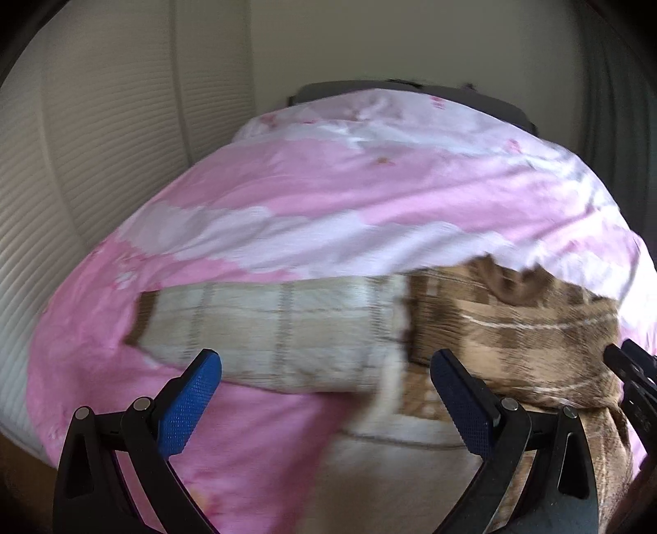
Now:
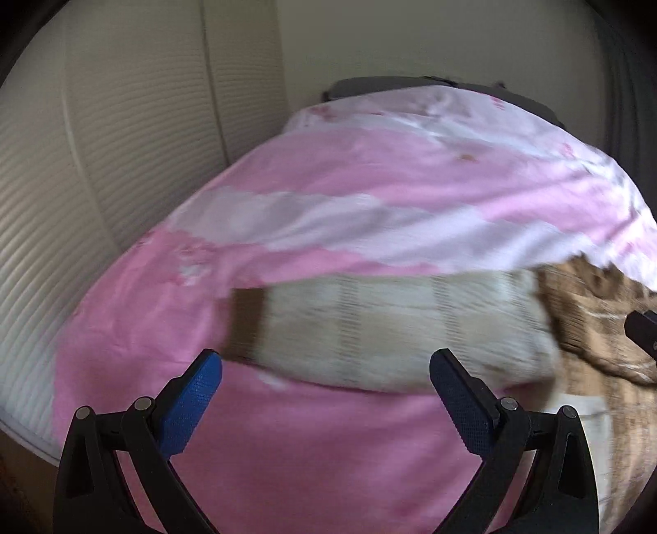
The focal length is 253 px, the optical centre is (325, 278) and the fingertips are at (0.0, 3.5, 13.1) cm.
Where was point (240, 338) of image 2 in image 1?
[137, 330]
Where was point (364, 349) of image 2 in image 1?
[202, 342]
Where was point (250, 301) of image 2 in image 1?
[146, 302]
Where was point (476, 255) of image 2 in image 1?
[341, 261]
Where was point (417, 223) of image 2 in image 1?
[290, 232]
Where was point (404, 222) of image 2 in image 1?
[278, 232]
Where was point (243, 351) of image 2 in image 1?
[135, 339]
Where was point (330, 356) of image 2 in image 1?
[179, 346]
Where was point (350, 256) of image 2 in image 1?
[226, 265]
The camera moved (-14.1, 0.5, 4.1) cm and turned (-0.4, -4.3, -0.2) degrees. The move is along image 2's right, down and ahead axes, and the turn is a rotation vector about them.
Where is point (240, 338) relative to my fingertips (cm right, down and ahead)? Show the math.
Match in image 1: (137, 330)
Lens distortion: too large to triangulate
Depth by eye: about 23.2 cm
Right of the camera: about -8.3 cm
Down from the camera: about 5.9 cm
From the fingertips = (right, down, depth) - fingertips = (-8.3, 5.9, 23.2) - (0.0, 3.5, 13.1) = (-8.3, 2.4, 10.1) cm
Is that point where the fingertips would close? no
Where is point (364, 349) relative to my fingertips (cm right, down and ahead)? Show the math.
Match in image 1: (202, 342)
Lens distortion: too large to triangulate
Depth by eye: about 20.1 cm
Right of the camera: about 3.2 cm
Down from the camera: about 5.8 cm
From the fingertips = (right, down, depth) - fingertips = (3.2, 5.8, 20.1) - (0.0, 3.5, 13.1) = (3.2, 2.3, 7.0) cm
Is that point where the fingertips would close? no
